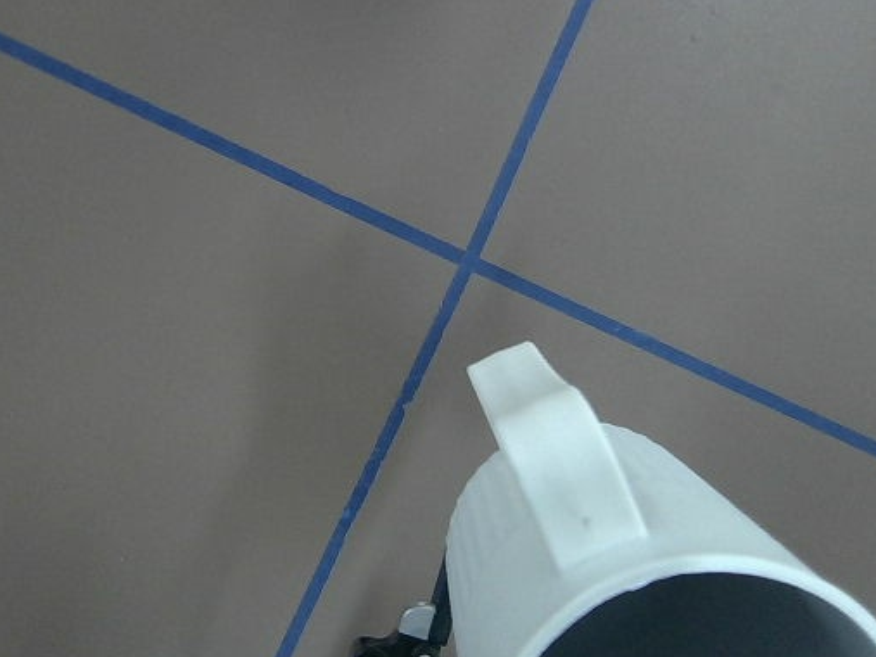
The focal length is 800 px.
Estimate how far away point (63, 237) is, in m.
0.498
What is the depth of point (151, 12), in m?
0.486
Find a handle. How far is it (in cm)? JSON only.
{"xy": [553, 443], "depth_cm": 16.8}
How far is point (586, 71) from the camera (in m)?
0.510
